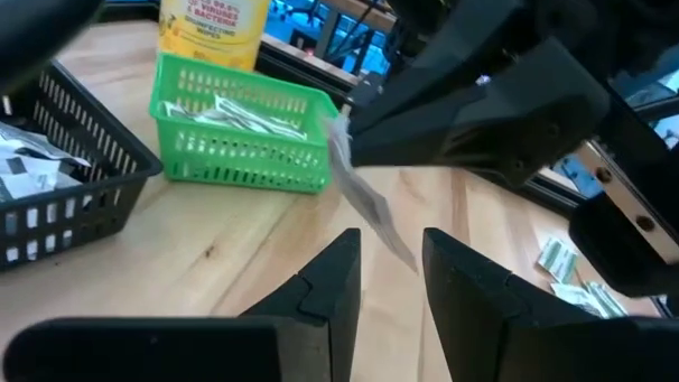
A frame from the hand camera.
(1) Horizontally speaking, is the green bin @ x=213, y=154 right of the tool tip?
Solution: no
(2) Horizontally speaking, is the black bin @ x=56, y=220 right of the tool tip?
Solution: no
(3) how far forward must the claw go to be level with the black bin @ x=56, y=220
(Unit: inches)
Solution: 2.1 in
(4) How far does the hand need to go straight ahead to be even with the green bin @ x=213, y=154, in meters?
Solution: 0.155 m
